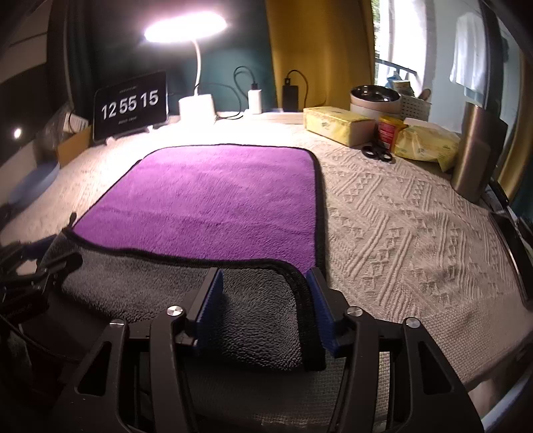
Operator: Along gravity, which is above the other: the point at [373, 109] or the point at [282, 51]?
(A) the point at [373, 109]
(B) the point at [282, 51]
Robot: (B)
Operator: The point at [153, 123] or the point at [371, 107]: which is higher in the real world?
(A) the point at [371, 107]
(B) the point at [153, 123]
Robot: (A)
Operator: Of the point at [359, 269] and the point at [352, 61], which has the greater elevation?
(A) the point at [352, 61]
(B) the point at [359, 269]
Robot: (A)
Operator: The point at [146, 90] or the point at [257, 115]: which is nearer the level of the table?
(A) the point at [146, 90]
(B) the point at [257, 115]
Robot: (B)
